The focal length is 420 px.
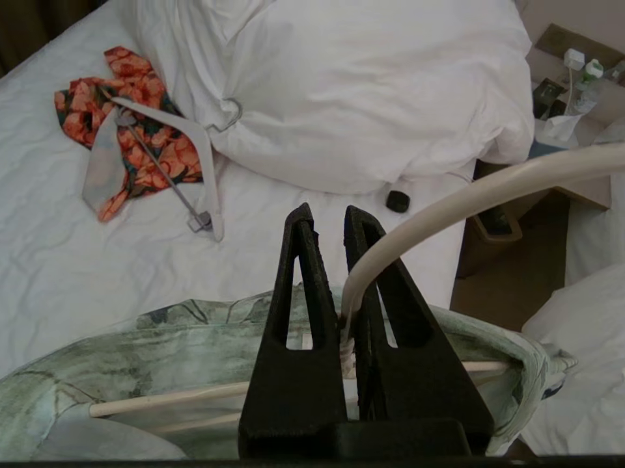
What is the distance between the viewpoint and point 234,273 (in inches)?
33.51

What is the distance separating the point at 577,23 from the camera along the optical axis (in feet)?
4.550

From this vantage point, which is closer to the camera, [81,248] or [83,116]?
[81,248]

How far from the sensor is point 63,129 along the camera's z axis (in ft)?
3.034

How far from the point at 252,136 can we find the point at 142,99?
11.95 inches

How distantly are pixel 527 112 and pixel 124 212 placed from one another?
0.996m

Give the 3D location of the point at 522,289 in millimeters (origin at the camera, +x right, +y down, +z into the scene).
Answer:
(836, 222, 1698)

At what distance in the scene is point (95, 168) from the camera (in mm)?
890

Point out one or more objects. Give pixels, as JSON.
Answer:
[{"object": "hook", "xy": [508, 181]}]

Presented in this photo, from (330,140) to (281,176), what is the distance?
0.153 metres

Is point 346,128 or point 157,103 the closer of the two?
point 346,128

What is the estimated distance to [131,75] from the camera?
3.342ft

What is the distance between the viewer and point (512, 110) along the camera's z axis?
1.026 metres

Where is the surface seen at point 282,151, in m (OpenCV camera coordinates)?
(-0.066, -0.180, 0.912)

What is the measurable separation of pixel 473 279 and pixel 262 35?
124.9cm

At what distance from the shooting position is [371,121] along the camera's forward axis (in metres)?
0.886

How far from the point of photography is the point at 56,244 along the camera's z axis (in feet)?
2.643
